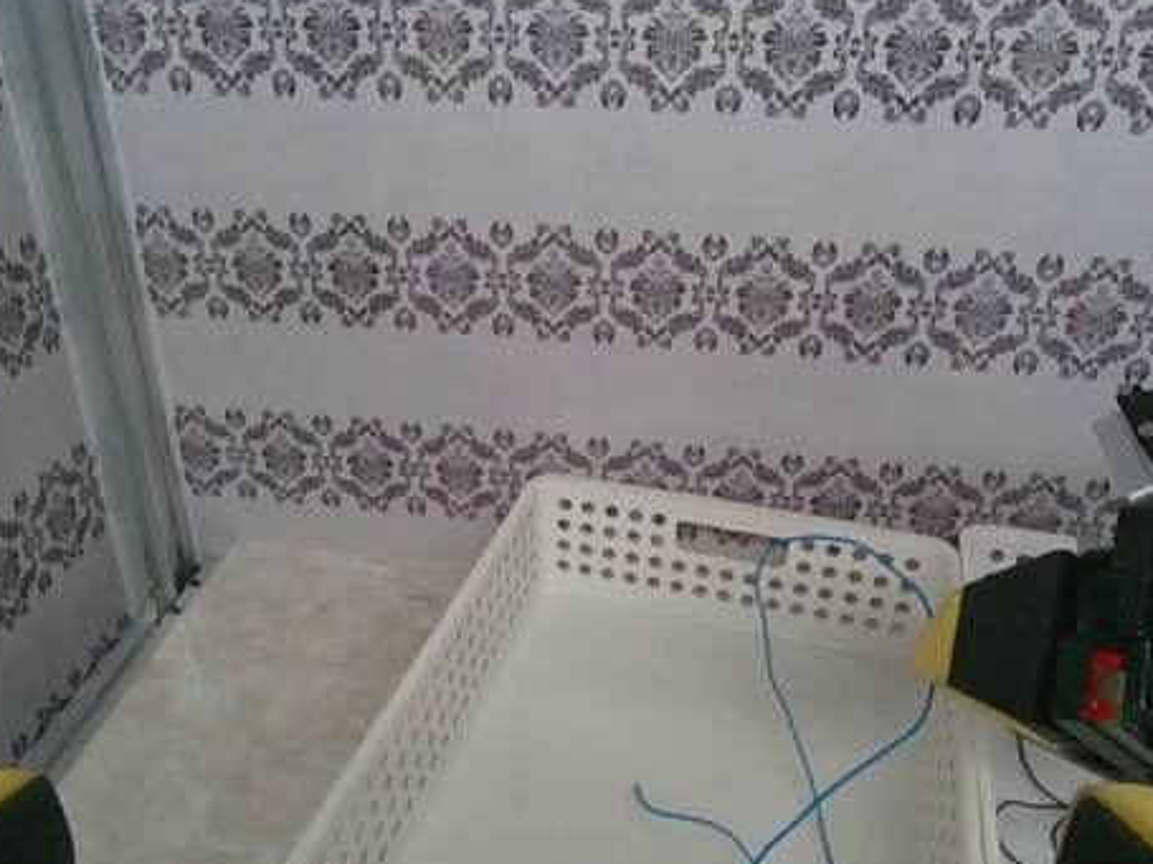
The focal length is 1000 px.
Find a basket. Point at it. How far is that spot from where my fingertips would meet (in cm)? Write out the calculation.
Where the fingertips would meet: pixel (561, 828), depth ≈ 9.4 cm
Basket: pixel (394, 786), depth ≈ 45.6 cm
Forward = object depth − fingertip depth = 45.6 − 9.4 = 36.2 cm
Right of the fingertips ≈ -7.4 cm
Down from the fingertips ≈ 11.3 cm
Total distance = √(forward² + right² + down²) = √(36.2² + (-7.4)² + 11.3²) = 38.6 cm
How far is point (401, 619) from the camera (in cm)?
63.2
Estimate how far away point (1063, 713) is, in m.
0.277
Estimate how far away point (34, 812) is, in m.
0.089
